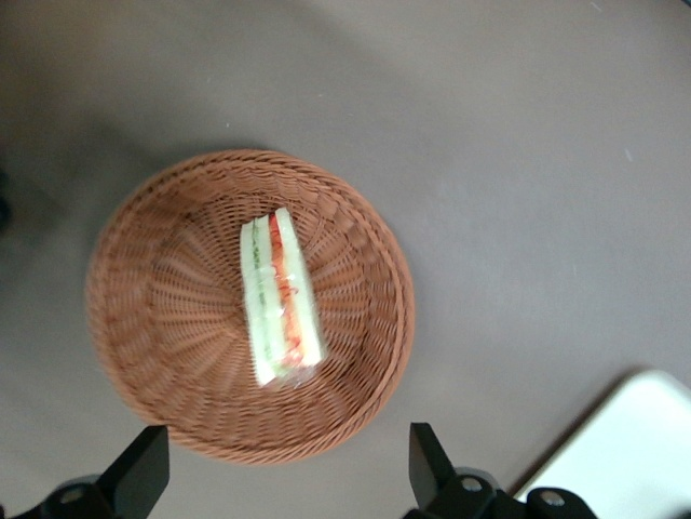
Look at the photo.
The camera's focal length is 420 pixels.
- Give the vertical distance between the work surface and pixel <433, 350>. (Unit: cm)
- 0.0 centimeters.
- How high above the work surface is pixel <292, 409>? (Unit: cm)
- 2.0 centimeters.
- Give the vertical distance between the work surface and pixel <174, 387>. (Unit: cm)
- 2.7 centimeters.
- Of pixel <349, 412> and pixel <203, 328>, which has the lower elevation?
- Pixel <203, 328>.
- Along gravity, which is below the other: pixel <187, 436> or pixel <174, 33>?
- Pixel <174, 33>.
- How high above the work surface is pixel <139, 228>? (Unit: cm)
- 4.1 centimeters.
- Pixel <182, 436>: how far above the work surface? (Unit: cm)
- 5.4 centimeters.
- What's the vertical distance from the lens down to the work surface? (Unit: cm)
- 41.5 centimeters.
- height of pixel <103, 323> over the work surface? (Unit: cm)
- 5.1 centimeters.
